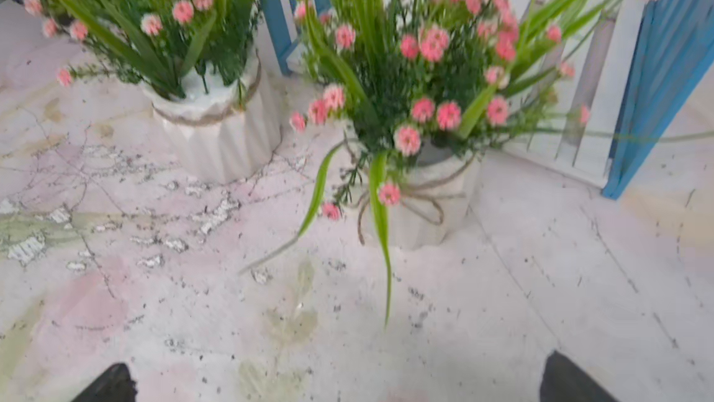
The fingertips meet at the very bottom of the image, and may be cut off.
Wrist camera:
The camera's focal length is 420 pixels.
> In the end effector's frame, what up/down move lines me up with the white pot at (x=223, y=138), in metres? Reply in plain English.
In the gripper's frame, the vertical correction needed to align with the white pot at (x=223, y=138) is 0.042 m down.
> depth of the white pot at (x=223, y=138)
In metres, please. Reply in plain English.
The camera is separated from the white pot at (x=223, y=138) by 0.302 m.
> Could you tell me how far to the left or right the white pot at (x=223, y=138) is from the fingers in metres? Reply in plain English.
The left-right offset of the white pot at (x=223, y=138) with respect to the end effector is 0.080 m left.
